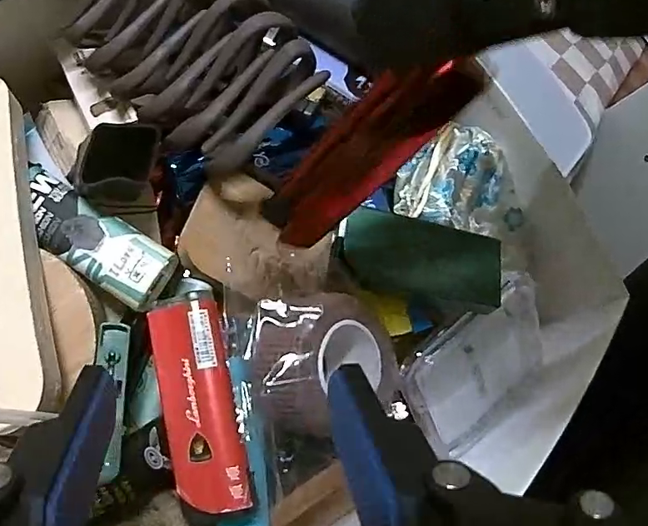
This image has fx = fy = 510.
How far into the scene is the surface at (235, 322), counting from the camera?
roughly 0.145 metres
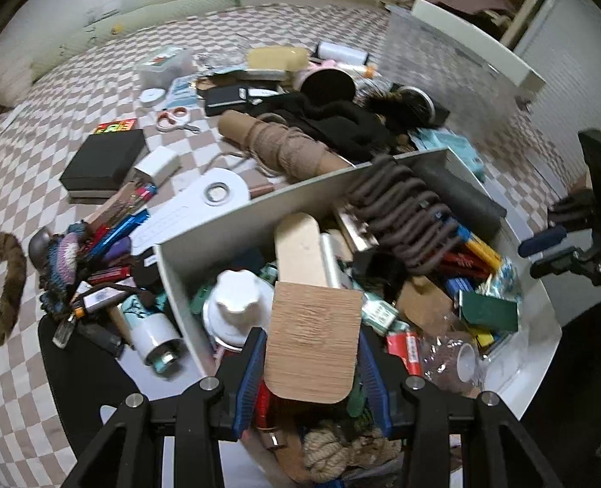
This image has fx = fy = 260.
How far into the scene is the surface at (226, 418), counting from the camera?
roughly 0.061 metres
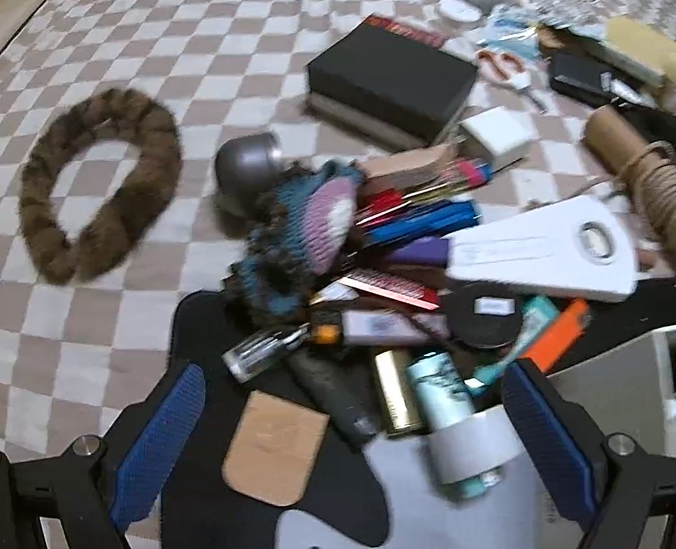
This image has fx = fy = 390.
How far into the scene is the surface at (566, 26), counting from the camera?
roughly 0.310 metres
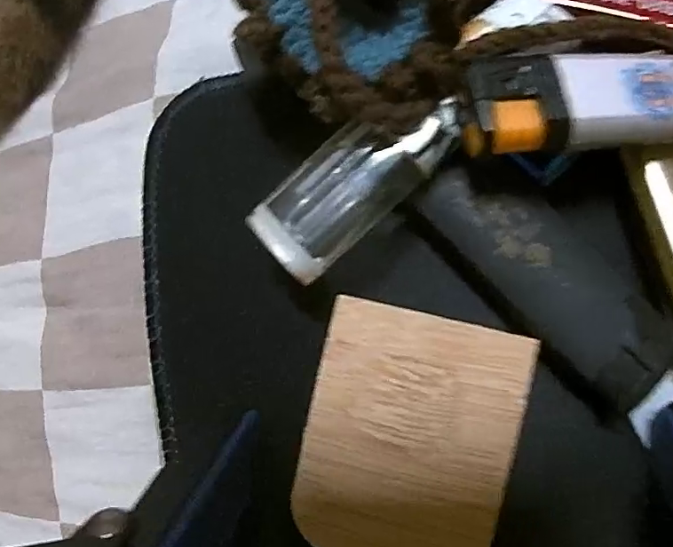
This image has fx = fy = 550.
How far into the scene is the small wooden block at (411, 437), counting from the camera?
roughly 0.097 metres
